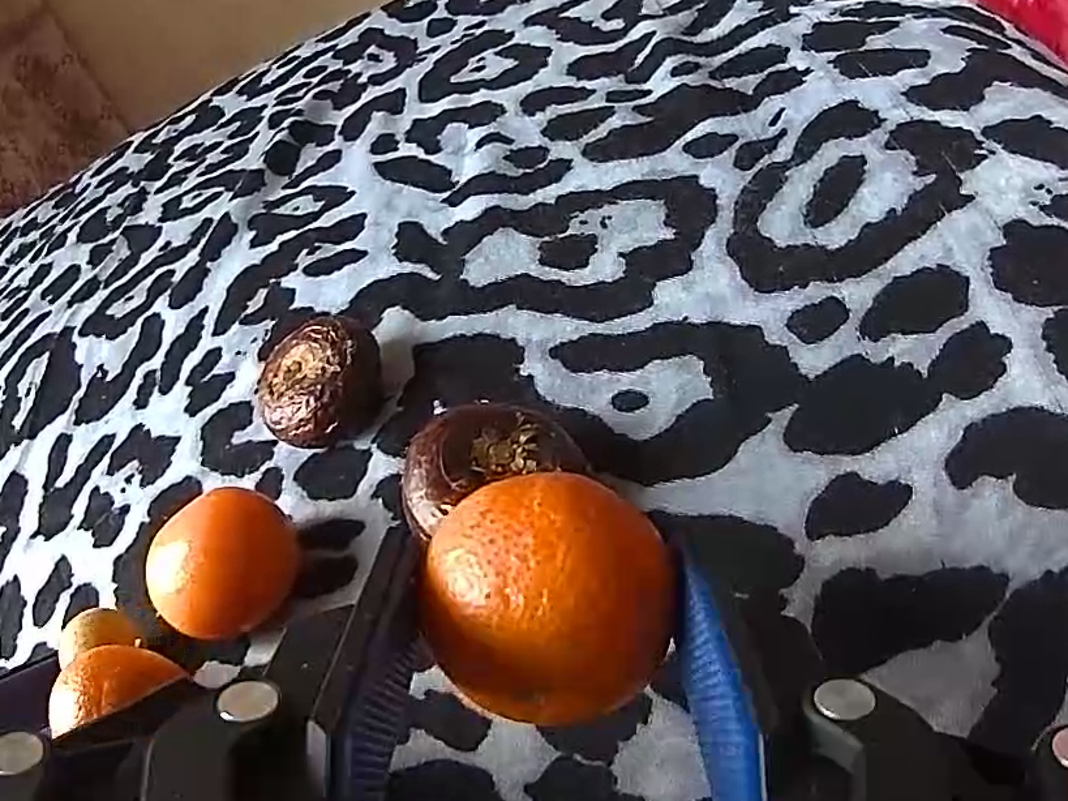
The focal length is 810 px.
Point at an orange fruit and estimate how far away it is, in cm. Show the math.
Pixel: (549, 579)
Opposite edges: (421, 598), (673, 598)
Size in pixels = 673 - 421 = 252 px
Physical size ≈ 3.5 cm
Depth = focal length × physical size / size in pixels = 810 × 3.5 / 252 = 11.2 cm
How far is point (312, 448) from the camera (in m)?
0.224
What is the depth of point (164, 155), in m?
0.477
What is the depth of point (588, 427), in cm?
19.6
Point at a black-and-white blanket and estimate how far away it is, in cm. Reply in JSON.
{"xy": [686, 174], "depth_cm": 24.8}
